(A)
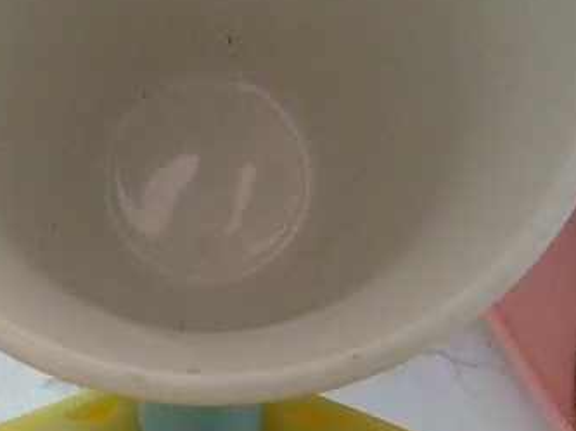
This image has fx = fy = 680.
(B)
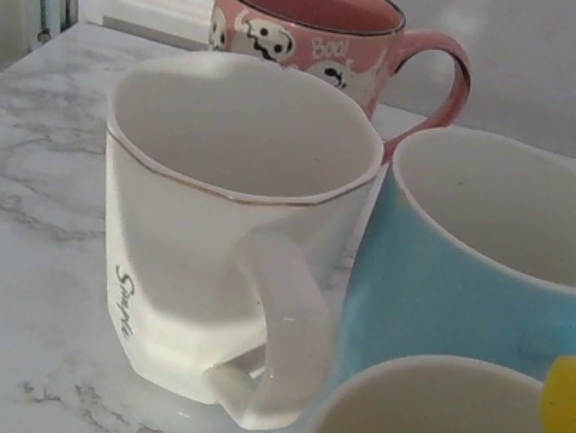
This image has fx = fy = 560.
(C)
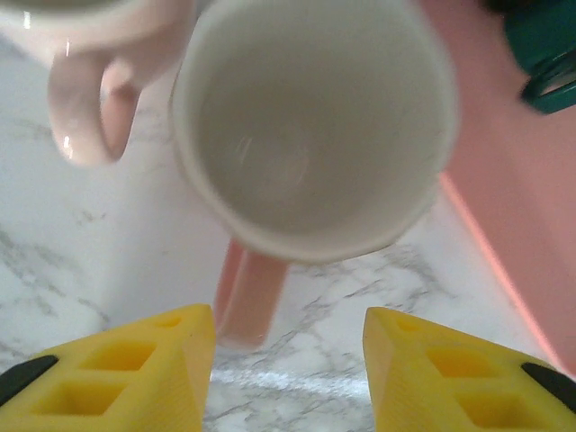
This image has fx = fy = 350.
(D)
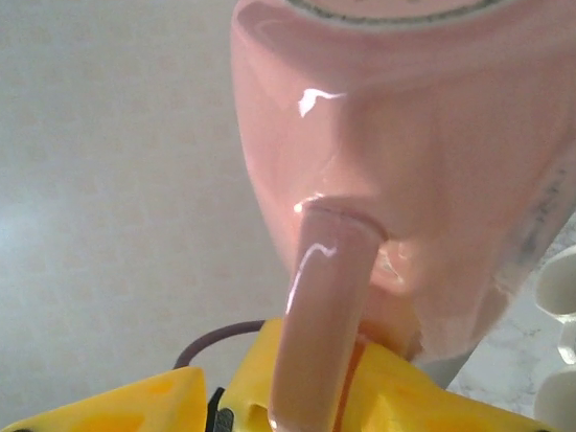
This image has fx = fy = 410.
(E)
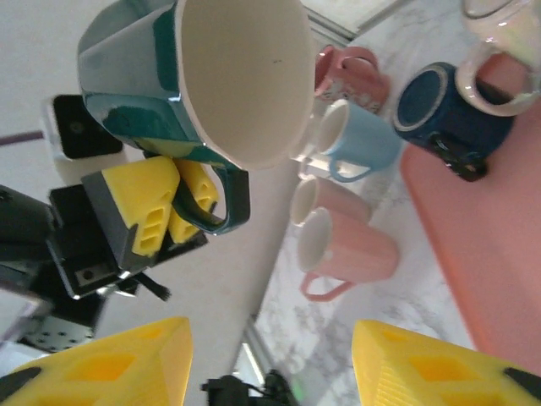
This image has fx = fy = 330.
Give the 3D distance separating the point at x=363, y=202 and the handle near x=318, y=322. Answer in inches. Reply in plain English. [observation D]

I'd say 0.9 inches.

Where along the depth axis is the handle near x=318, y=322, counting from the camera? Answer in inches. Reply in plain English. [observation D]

That's 2.9 inches.

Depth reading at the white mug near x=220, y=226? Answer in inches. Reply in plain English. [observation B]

It's about 5.6 inches away.

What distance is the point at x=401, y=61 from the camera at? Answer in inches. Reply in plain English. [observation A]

Maybe 4.0 inches.

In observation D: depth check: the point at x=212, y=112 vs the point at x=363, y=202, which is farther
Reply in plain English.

My answer is the point at x=212, y=112.

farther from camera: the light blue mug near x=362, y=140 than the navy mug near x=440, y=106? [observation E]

Yep

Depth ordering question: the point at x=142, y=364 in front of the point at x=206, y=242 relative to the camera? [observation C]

Yep

